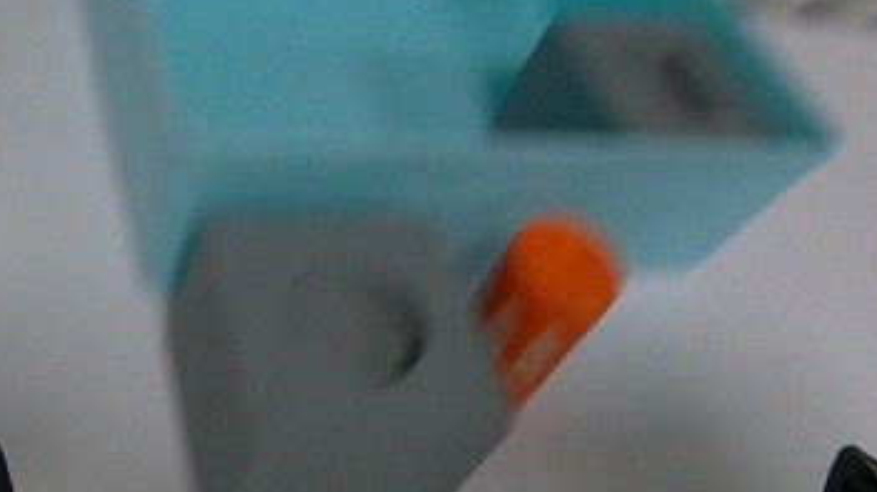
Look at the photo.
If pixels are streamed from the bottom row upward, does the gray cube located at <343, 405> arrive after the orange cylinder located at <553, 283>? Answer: No.
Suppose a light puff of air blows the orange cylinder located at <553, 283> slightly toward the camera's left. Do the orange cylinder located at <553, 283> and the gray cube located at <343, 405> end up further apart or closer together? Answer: Closer together.
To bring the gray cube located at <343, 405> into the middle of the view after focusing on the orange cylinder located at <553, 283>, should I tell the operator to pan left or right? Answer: Left.
